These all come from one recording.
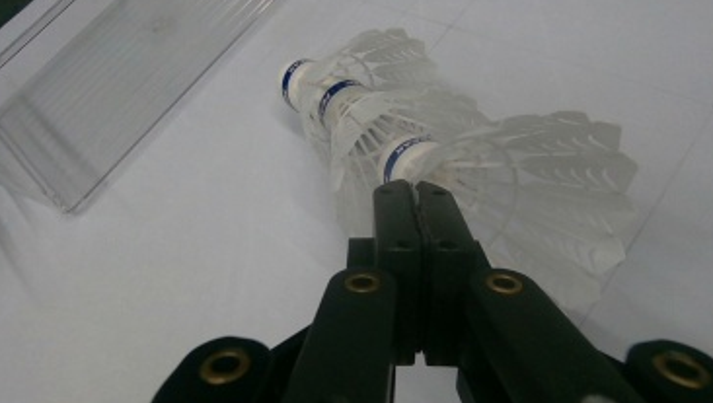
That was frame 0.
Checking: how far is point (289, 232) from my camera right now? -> It's 19.1 centimeters away.
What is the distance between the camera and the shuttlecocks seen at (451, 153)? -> Roughly 13.0 centimeters from the viewpoint.
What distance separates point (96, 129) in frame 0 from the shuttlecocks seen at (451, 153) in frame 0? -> 24.3 centimeters or so.
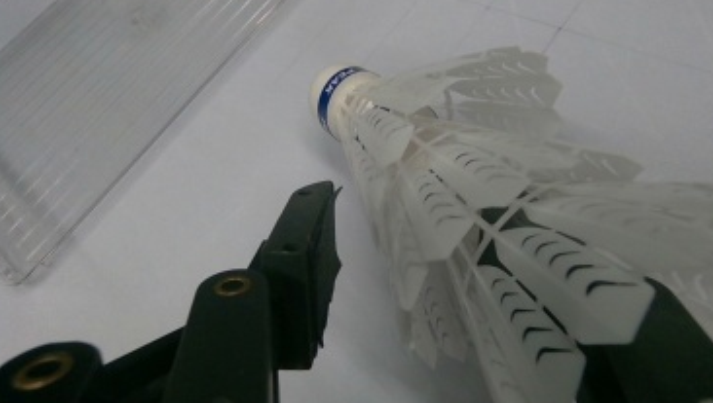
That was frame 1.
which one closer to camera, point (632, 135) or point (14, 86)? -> Closer: point (632, 135)
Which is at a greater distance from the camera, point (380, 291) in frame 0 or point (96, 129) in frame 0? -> Point (96, 129) in frame 0, it's more distant.
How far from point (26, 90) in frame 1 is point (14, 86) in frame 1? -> Just about 1.2 centimeters.
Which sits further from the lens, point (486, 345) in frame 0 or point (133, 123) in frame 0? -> My answer is point (133, 123) in frame 0.
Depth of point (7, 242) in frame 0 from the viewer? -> Its depth is about 25.5 centimeters.
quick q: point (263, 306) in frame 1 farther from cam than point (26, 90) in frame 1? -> No
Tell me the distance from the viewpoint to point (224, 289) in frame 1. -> It's roughly 7.2 centimeters from the lens.
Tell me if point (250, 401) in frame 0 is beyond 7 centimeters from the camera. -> No
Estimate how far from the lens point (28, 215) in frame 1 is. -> Somewhere near 19.2 centimeters.
